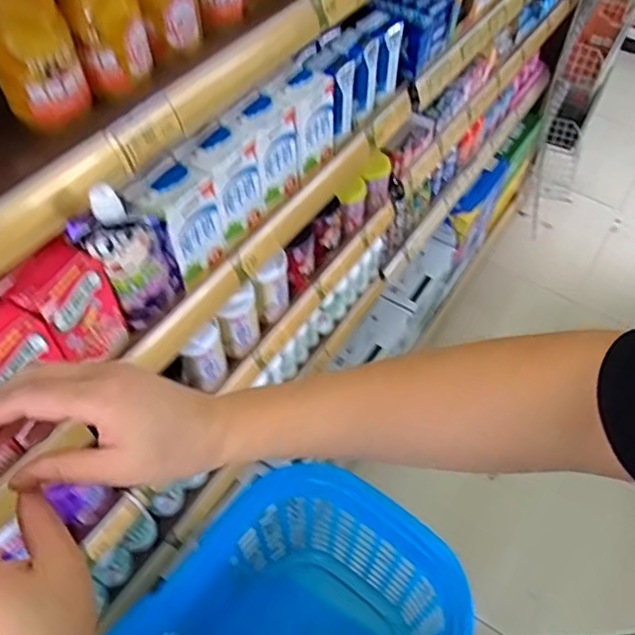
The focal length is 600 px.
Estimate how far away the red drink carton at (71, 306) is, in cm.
51.3
